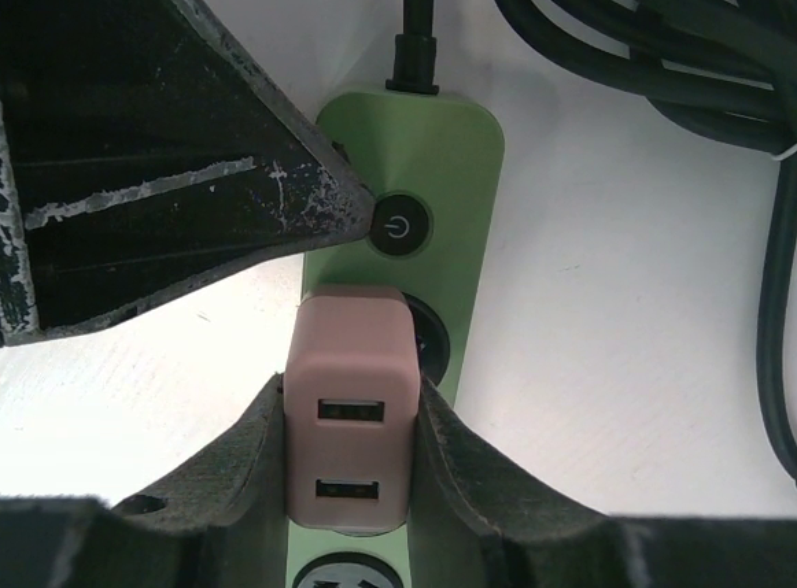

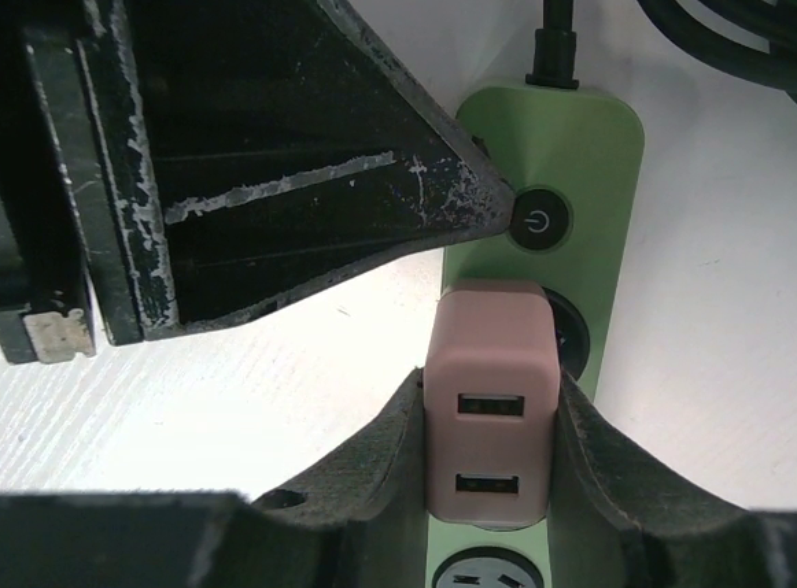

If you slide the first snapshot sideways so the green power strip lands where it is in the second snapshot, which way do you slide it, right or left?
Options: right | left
right
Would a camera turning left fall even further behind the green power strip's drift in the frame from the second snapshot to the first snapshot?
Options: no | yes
no
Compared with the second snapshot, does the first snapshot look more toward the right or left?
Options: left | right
right
